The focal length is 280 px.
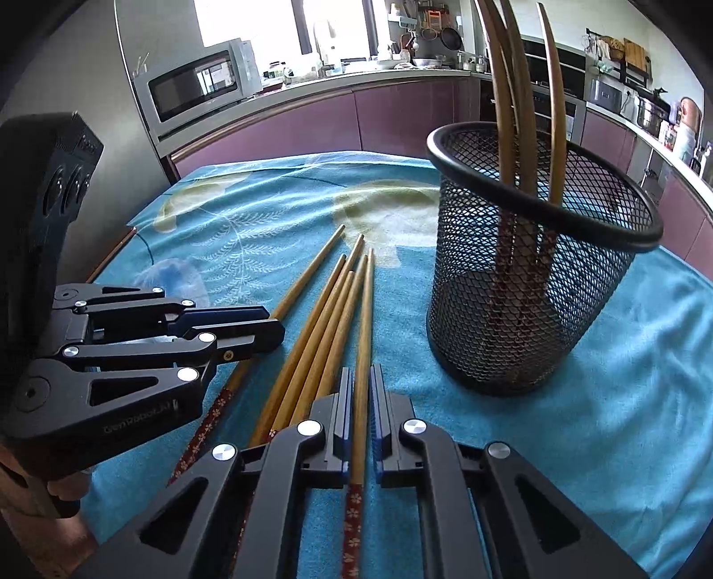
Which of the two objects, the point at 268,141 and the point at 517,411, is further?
the point at 268,141

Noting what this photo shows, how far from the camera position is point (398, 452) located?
7.1 centimetres

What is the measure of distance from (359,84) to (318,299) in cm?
111.0

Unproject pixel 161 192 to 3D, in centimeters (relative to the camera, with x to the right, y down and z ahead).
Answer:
(-44.6, -26.2, 45.9)

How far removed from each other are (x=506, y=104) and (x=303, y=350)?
0.520 feet

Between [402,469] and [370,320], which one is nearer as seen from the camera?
[402,469]

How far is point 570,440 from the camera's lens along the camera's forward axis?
91 mm

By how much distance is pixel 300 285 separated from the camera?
0.174 meters

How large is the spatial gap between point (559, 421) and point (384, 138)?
1.328 m

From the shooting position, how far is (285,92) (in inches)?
24.96

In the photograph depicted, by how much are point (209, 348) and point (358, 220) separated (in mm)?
158

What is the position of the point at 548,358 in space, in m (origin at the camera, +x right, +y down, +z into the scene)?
(0.078, 0.021, 0.091)

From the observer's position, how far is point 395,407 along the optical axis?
90 millimetres

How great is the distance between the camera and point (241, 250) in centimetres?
21.4

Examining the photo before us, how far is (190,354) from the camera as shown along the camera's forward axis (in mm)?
92

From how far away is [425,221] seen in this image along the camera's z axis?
205 millimetres

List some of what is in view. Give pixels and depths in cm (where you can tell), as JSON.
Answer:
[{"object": "microwave", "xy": [195, 84]}, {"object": "holder", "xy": [512, 327], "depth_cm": 8.4}]

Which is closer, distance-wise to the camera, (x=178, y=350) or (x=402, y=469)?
(x=402, y=469)
